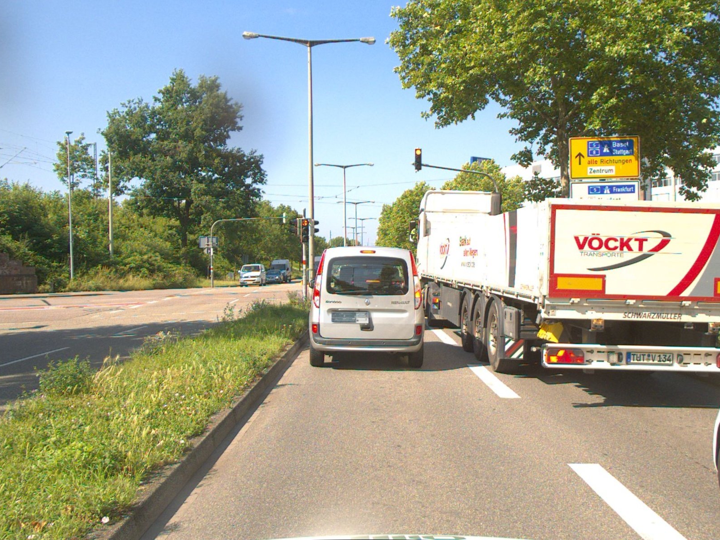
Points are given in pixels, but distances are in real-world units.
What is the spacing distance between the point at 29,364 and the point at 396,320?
6608 mm

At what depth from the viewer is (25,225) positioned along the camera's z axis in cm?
4952

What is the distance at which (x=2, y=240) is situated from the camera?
46619mm

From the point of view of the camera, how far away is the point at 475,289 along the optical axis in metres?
13.0

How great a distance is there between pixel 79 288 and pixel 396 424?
151ft

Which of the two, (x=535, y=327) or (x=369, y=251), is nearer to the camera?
(x=535, y=327)

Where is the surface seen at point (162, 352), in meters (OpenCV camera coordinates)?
(-2.86, 1.13, 10.56)

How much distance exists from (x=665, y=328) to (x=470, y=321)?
4.02 m

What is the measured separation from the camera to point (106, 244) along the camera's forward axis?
181 feet

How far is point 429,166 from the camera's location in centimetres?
2962

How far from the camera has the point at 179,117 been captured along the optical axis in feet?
246

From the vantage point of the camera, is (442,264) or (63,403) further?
(442,264)

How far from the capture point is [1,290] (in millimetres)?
46031

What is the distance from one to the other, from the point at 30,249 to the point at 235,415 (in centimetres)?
4733

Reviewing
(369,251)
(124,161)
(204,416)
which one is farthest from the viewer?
(124,161)

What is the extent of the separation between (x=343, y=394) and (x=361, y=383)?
787mm

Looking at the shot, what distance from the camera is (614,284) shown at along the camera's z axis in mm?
8085

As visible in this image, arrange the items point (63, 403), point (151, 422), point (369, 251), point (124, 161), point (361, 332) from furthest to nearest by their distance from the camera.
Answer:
1. point (124, 161)
2. point (369, 251)
3. point (361, 332)
4. point (63, 403)
5. point (151, 422)

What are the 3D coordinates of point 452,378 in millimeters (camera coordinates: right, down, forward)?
(1285, 1433, 10036)

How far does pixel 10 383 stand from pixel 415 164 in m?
21.2

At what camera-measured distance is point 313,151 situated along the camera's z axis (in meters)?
29.5

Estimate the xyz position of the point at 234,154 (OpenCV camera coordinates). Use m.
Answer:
(-13.47, -11.84, 78.33)
